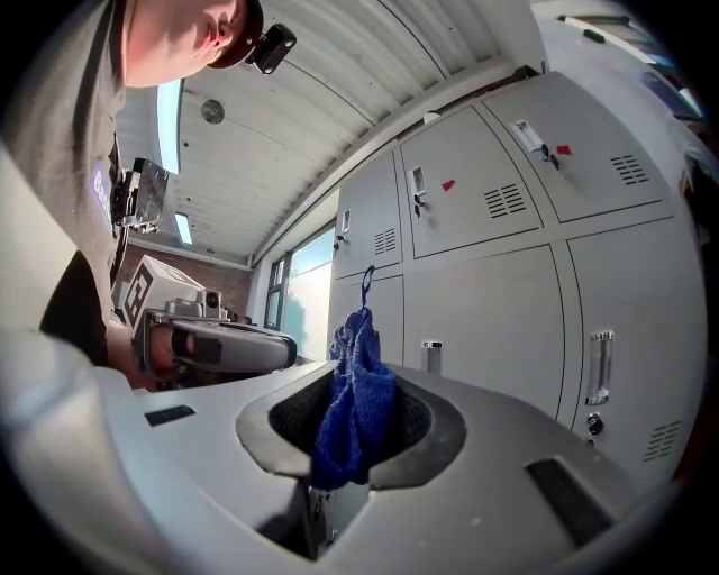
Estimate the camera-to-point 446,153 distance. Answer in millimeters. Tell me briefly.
The depth is 341mm.

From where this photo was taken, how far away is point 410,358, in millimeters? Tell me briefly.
It's roughly 328mm from the lens.

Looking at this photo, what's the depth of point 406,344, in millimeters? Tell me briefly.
Roughly 343mm.

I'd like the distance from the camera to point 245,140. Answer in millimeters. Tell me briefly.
Estimated at 1174mm.

